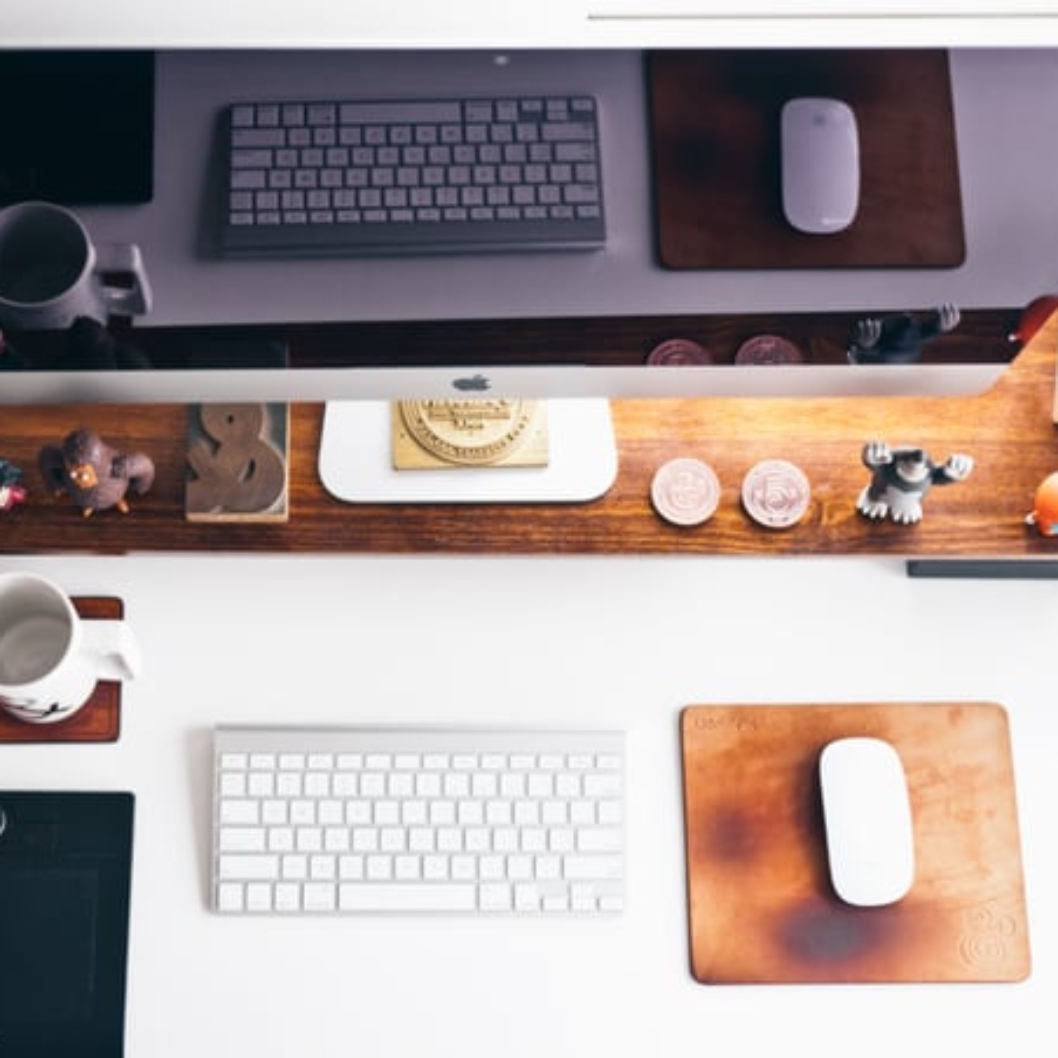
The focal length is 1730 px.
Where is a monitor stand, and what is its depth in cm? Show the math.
Position in the image: (466, 483)
Edges: (319, 459), (616, 459)
Apparent size = 616 − 319 = 297 px
Real size ≈ 19.9 cm
Depth = focal length × real size ÷ apparent size = 1730 × 19.9 ÷ 297 = 115.9 cm
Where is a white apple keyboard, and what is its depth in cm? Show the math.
Position in the image: (417, 820)
Edges: (216, 820), (619, 820)
Apparent size = 619 − 216 = 403 px
Real size ≈ 28.1 cm
Depth = focal length × real size ÷ apparent size = 1730 × 28.1 ÷ 403 = 120.6 cm
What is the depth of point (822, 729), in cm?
121.7
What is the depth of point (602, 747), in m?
1.215
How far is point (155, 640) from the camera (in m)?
1.235
